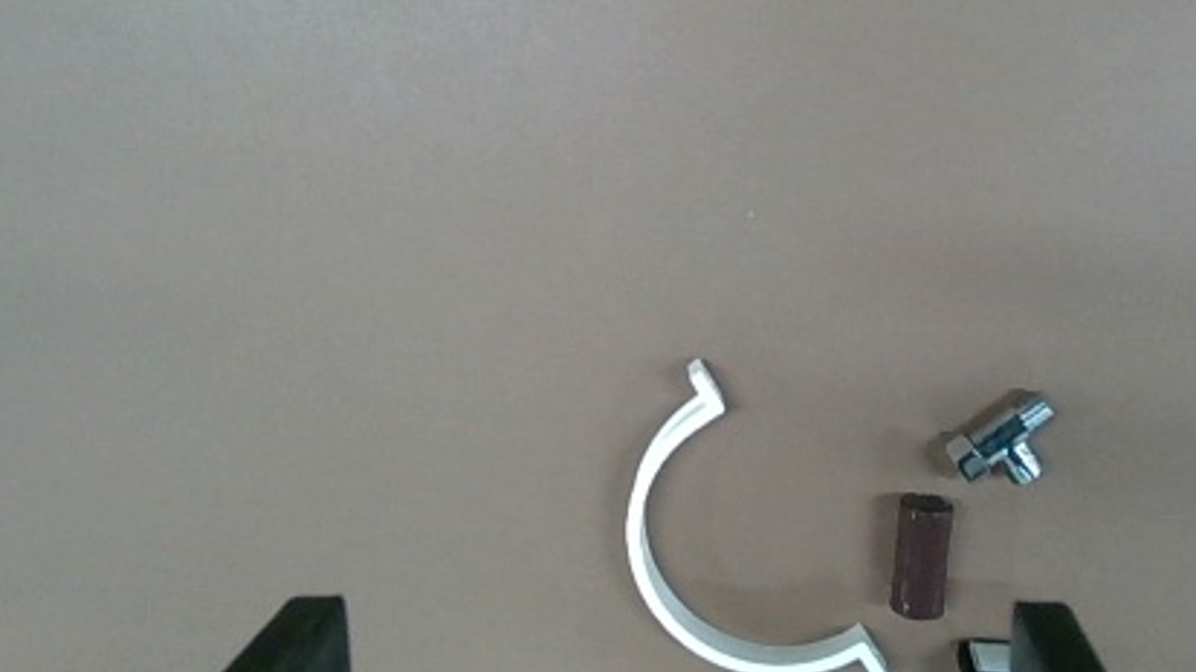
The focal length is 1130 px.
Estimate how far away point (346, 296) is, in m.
0.60
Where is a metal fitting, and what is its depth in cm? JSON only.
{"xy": [994, 444], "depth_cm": 59.3}
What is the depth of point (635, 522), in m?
0.59
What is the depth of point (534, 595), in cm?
61.9
